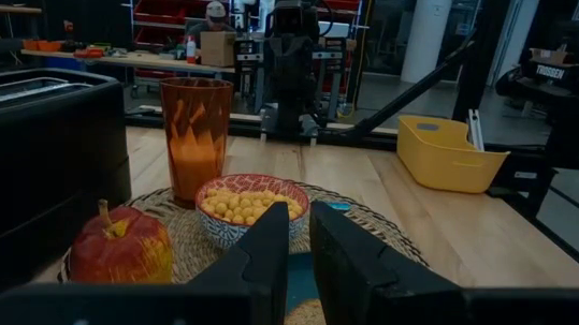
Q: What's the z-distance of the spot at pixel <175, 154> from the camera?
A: Around 42.9 cm
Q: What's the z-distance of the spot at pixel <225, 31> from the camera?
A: Around 288.0 cm
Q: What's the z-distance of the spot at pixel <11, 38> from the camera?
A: Around 329.2 cm
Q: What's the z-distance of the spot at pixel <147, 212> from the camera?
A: Around 43.3 cm
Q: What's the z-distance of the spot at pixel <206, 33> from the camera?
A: Around 271.6 cm
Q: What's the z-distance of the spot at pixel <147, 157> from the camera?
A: Around 60.7 cm
